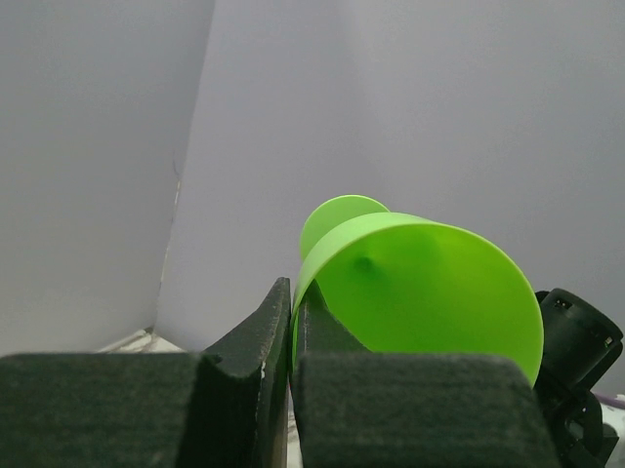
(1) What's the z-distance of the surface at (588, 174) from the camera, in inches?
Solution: 22.9
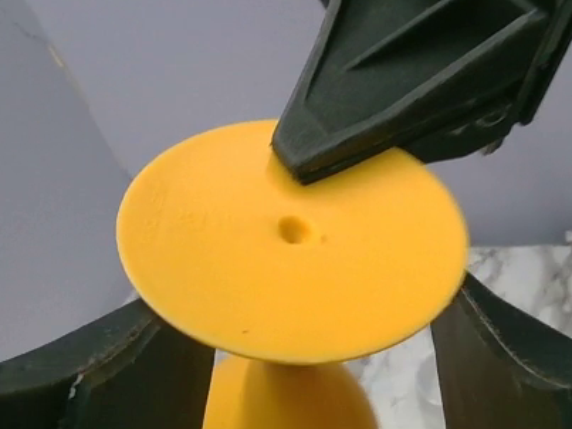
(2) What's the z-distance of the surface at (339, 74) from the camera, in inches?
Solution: 5.9
